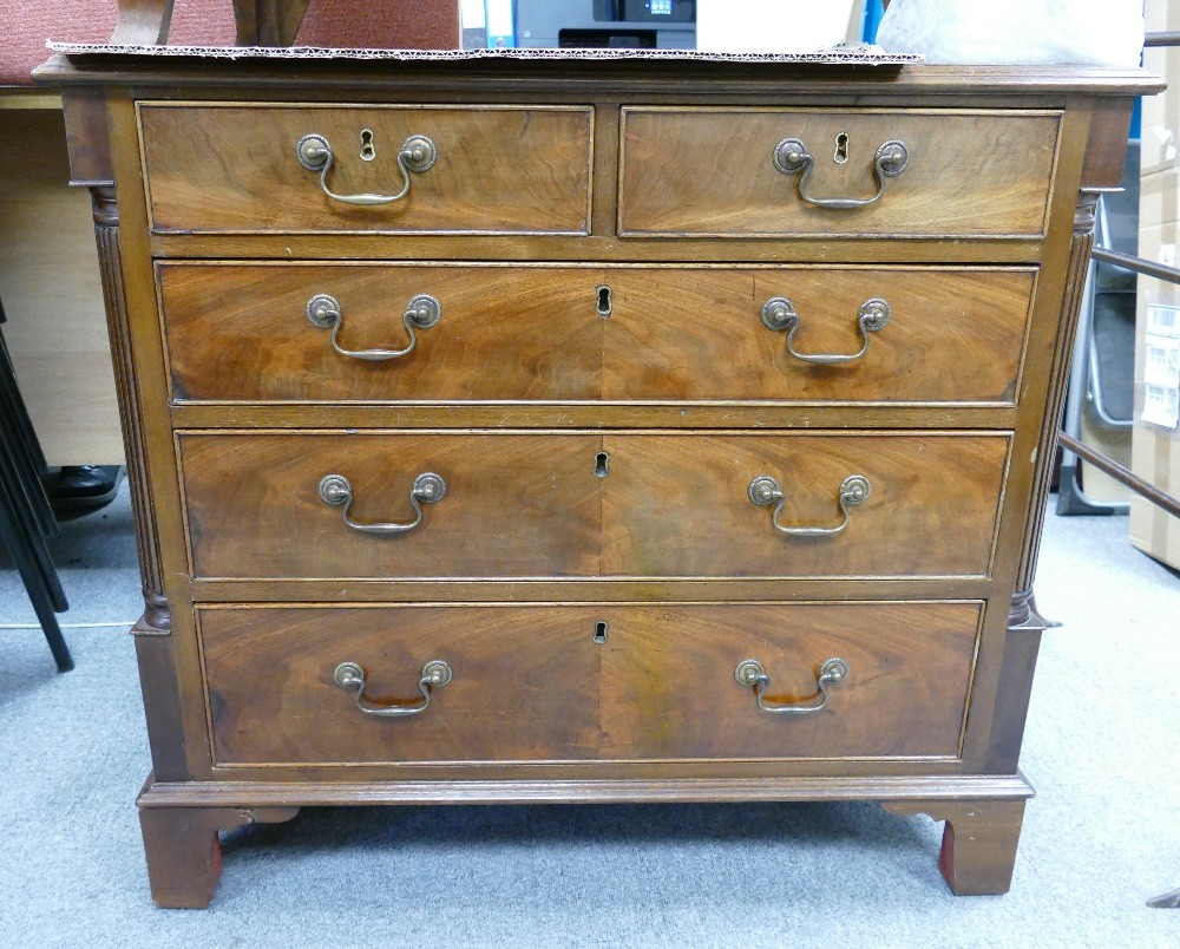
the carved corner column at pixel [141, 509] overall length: 50.8 cm
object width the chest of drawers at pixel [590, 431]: 76.6 cm
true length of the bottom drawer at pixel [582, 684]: 66.6 cm
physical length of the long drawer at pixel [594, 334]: 69.5 cm
